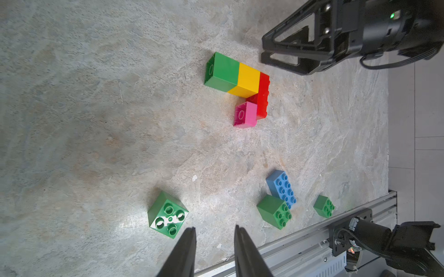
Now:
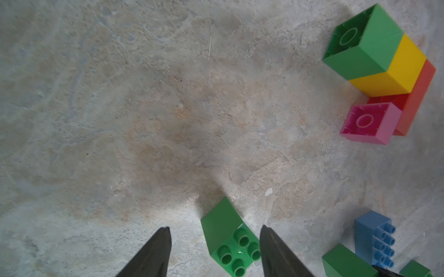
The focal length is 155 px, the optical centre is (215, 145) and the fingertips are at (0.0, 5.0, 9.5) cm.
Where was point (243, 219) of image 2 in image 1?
[181, 202]
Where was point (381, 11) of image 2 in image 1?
[220, 55]
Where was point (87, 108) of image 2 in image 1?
[37, 158]
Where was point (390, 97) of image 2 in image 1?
[252, 96]
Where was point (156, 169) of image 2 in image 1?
[102, 186]
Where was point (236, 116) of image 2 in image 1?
[153, 134]
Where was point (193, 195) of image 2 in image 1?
[136, 196]
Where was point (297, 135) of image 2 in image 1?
[203, 134]
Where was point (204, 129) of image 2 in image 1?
[132, 149]
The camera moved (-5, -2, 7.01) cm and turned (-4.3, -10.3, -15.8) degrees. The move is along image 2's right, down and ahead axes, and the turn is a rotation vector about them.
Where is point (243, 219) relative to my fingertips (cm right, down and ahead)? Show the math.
In image 1: (181, 202)
Lens distortion: small
With the camera's turn undone = (181, 202) rotated by (4.3, 10.3, 15.8) degrees = (198, 181)
Parallax in x = 198 - 243 = -45 px
Pixels from centre = 198 - 215 = -17 px
Depth = (focal length * move right - pixels from centre * move ahead) / parallax = (155 * (-5) - (-17) * 7.01) / (-45) = (-775 - (-119.17)) / (-45) = -655.83 / (-45) = 14.6 cm
Right of the camera: about 2.6 cm
Down from the camera: about 6.5 cm
From the fingertips = (right, down, depth) - fingertips = (2.6, 6.5, 14.6) - (0.0, 5.0, 9.5) = (2.6, 1.5, 5.1) cm
Between the fingers? no
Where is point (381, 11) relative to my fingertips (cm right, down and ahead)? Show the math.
In image 1: (220, 55)
Lens distortion: small
With the camera's turn undone = (220, 55) rotated by (4.3, 10.3, 15.8) degrees = (277, 44)
Parallax in x = 277 - 381 = -104 px
Pixels from centre = 277 - 215 = 62 px
Depth = (focal length * move right - pixels from centre * move ahead) / parallax = (155 * (-5) - 62 * 7.01) / (-104) = (-775 - 434.62) / (-104) = -1209.62 / (-104) = 11.6 cm
Right of the camera: about 12.4 cm
Down from the camera: about -9.4 cm
From the fingertips = (right, down, depth) - fingertips = (12.4, -9.4, 11.6) - (0.0, 5.0, 9.5) = (12.4, -14.4, 2.1) cm
Between the fingers? no
